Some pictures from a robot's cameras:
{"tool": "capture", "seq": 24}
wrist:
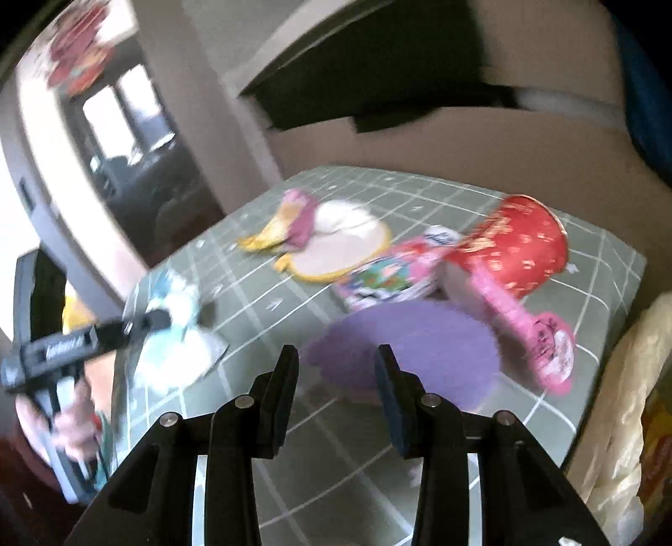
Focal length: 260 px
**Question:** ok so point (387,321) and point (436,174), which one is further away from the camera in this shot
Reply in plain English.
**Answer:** Of point (387,321) and point (436,174), the one farther from the camera is point (436,174).

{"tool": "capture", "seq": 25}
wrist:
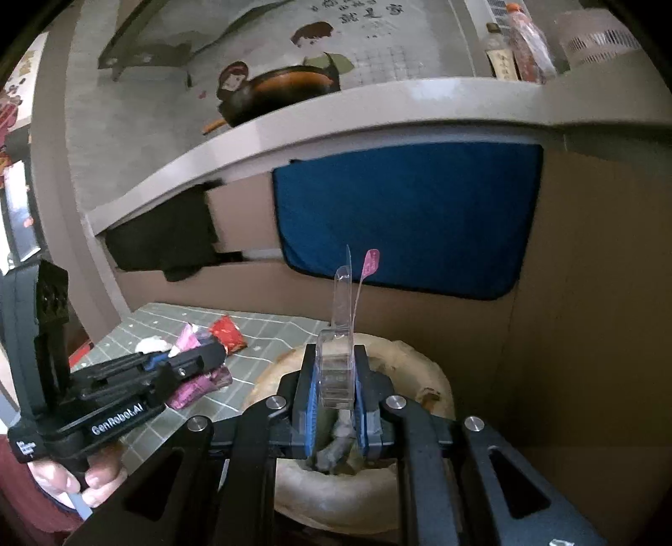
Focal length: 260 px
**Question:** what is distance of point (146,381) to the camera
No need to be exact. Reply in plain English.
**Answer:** From the viewpoint of this photo, point (146,381) is 10 cm away.

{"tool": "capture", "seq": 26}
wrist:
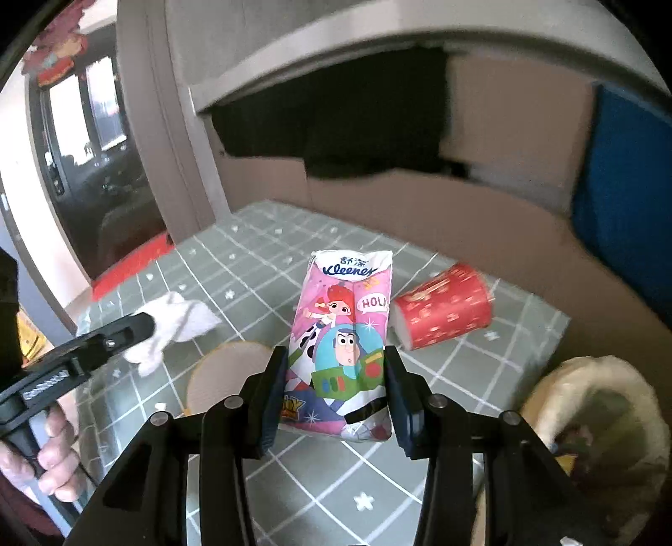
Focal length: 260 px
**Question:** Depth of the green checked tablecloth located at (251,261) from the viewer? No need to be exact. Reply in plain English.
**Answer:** The scene depth at the green checked tablecloth located at (251,261) is 38 cm.

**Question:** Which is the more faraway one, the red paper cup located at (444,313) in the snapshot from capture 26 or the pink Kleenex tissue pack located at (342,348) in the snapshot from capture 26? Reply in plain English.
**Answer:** In terms of distance to the camera, between the red paper cup located at (444,313) in the snapshot from capture 26 and the pink Kleenex tissue pack located at (342,348) in the snapshot from capture 26 the larger belongs to the red paper cup.

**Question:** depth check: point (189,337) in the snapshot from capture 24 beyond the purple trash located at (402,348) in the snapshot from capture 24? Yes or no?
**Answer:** yes

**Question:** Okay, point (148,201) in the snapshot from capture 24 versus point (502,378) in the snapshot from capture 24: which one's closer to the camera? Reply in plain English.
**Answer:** Checking point (148,201) in the snapshot from capture 24 against point (502,378) in the snapshot from capture 24, the one with less depth is point (502,378) in the snapshot from capture 24.

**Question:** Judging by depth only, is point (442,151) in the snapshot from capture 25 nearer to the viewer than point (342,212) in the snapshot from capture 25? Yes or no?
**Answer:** yes

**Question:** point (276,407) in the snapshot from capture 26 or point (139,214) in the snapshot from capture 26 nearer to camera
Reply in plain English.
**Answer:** Of point (276,407) in the snapshot from capture 26 and point (139,214) in the snapshot from capture 26, the lower depth value goes to point (276,407) in the snapshot from capture 26.

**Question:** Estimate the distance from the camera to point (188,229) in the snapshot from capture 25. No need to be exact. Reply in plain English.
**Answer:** The estimated depth of point (188,229) in the snapshot from capture 25 from the camera is 47 cm.

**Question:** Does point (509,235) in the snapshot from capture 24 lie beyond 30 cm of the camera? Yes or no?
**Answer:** no

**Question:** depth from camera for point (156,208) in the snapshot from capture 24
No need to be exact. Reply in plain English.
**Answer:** The distance from the camera to point (156,208) in the snapshot from capture 24 comes out to 142 cm.

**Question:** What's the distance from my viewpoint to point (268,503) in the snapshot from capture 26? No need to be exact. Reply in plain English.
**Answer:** The range from the camera to point (268,503) in the snapshot from capture 26 is 14 cm.

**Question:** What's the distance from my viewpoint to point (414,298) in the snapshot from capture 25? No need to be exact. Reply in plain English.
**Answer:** The camera is separated from point (414,298) in the snapshot from capture 25 by 38 cm.

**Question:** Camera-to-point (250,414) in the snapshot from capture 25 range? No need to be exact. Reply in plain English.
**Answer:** From where the picture was taken, point (250,414) in the snapshot from capture 25 is about 7 cm away.

